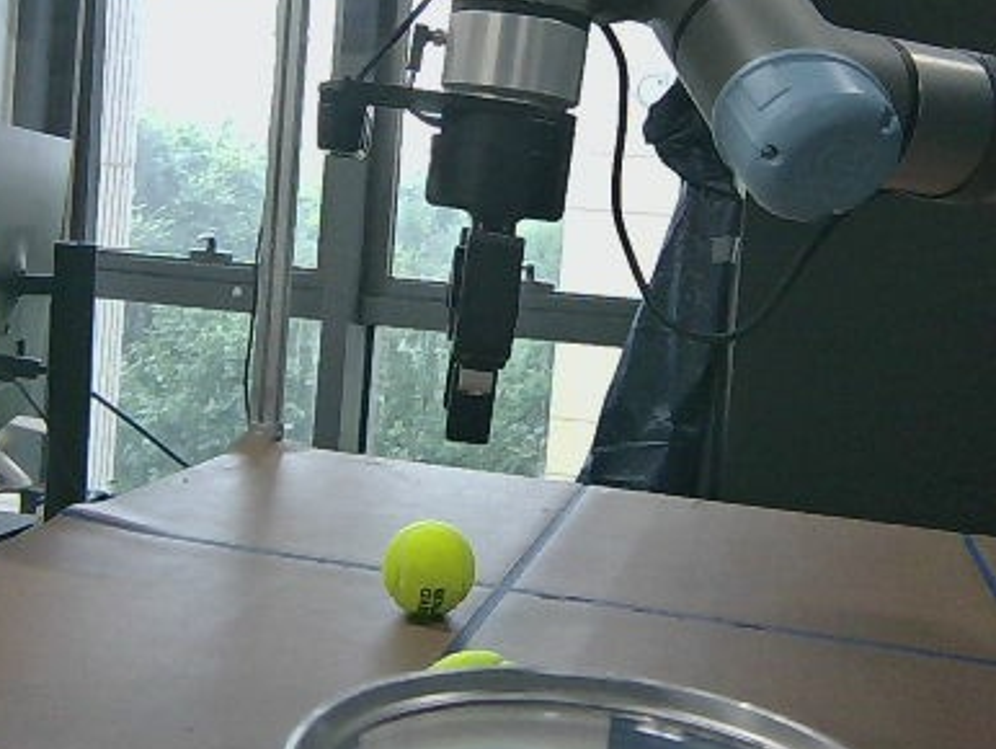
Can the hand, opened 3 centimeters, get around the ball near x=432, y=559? No.
